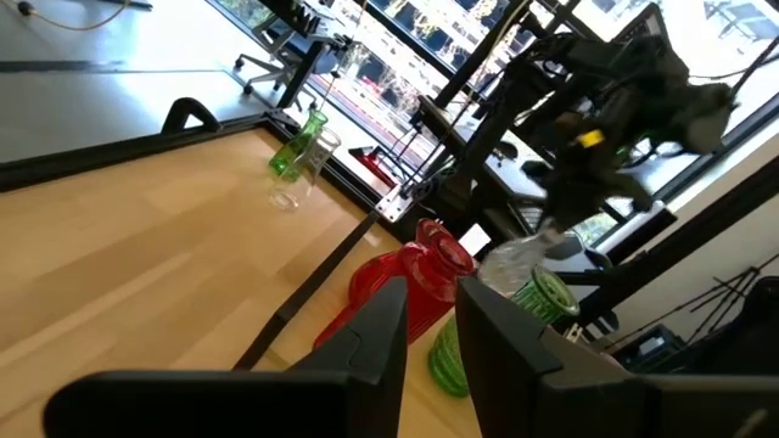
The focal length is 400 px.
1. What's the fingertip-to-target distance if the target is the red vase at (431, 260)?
approx 13.6 centimetres
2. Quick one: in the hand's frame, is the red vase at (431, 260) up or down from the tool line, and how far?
5.0 centimetres down
